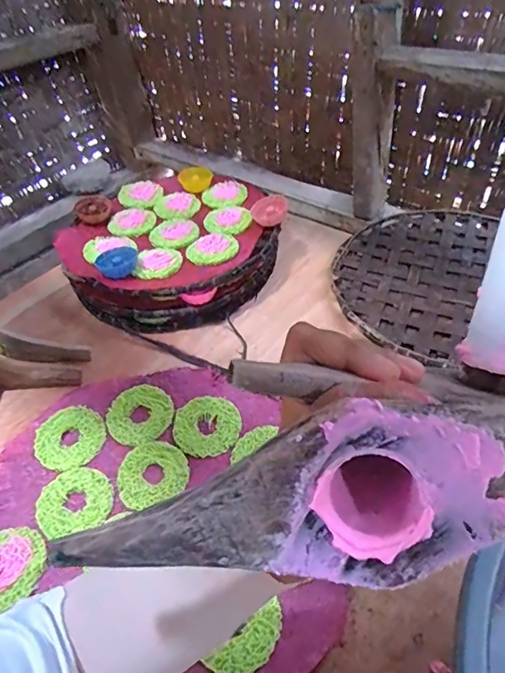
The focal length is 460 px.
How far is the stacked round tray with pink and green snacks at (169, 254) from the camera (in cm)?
78.3
